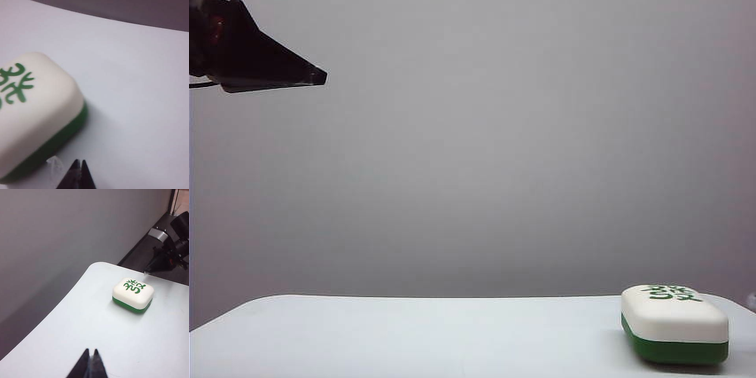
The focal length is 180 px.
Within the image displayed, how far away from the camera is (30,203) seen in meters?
0.770

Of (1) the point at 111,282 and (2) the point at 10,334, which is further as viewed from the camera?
(2) the point at 10,334

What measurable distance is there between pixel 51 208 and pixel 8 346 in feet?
2.307

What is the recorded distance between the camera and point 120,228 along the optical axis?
158.1 cm

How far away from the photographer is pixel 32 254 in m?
0.863

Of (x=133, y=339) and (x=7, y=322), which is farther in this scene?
(x=7, y=322)

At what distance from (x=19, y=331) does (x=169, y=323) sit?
776mm

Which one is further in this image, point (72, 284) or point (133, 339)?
point (72, 284)

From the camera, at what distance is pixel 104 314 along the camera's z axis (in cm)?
49.1

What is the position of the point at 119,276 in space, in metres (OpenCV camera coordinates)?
(0.088, -0.025, 0.632)

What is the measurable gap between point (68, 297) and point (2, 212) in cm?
41.9

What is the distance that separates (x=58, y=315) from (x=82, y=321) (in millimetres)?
70

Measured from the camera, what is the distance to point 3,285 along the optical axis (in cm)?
78.8

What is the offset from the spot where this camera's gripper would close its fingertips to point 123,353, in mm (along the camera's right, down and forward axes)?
(66, 119, 302)

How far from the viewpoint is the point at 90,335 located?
441 millimetres

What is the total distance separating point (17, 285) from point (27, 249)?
0.567 ft

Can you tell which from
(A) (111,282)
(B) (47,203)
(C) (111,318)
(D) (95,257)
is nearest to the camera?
(C) (111,318)

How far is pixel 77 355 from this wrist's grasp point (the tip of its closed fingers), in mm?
330

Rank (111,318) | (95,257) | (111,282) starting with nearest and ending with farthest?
1. (111,318)
2. (111,282)
3. (95,257)

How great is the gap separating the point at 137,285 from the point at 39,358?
0.299 metres

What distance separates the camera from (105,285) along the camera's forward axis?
0.595 meters

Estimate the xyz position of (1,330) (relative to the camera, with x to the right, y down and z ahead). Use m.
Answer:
(-0.422, 0.215, 0.855)

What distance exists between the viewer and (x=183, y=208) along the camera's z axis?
2787 millimetres

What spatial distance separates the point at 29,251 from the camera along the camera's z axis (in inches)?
33.19

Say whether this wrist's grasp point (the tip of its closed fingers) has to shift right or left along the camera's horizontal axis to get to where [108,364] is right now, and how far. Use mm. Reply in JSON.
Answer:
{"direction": "right", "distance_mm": 32}

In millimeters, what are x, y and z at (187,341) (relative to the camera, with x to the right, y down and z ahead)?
(219, 139, 410)

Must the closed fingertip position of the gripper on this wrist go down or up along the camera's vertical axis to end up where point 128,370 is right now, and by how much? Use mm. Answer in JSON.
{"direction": "down", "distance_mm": 142}
